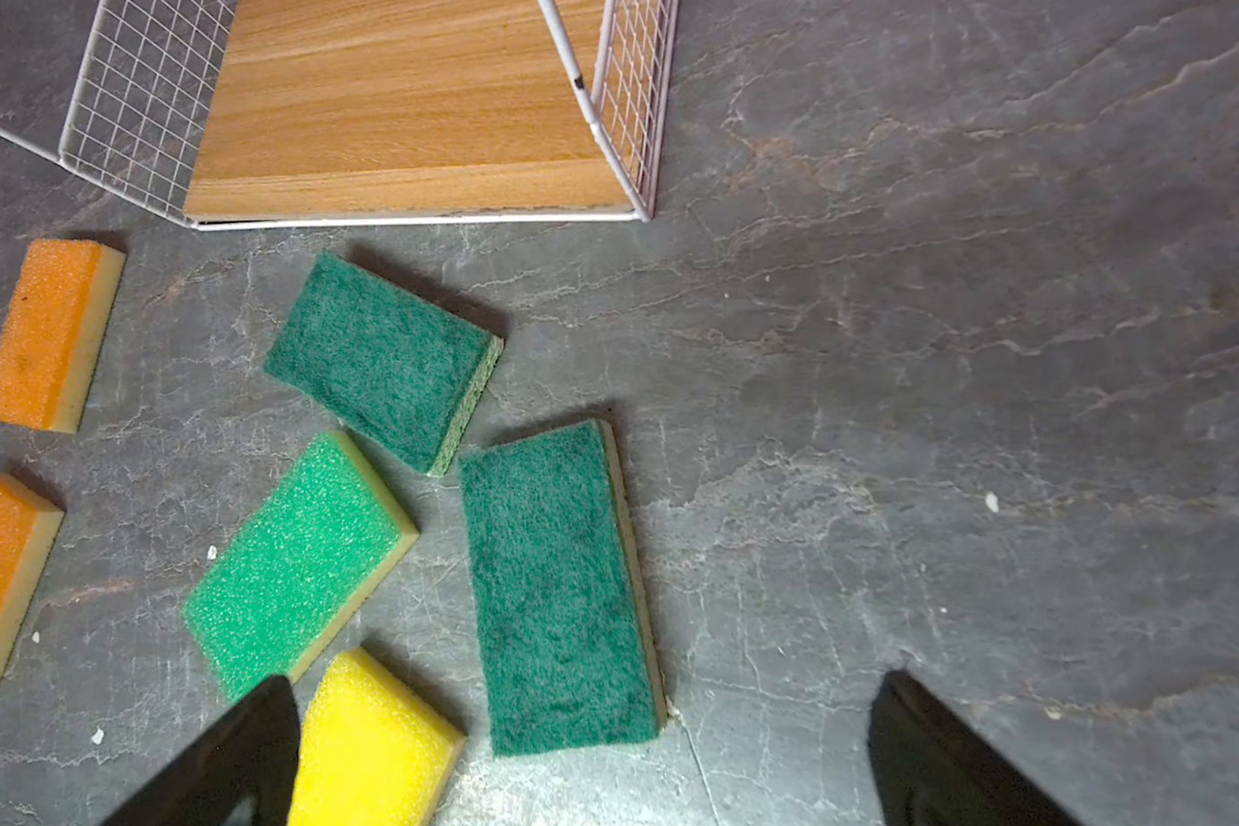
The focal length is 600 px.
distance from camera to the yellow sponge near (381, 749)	255 millimeters
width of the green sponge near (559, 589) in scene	70 millimeters
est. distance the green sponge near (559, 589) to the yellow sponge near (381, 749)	102 millimeters
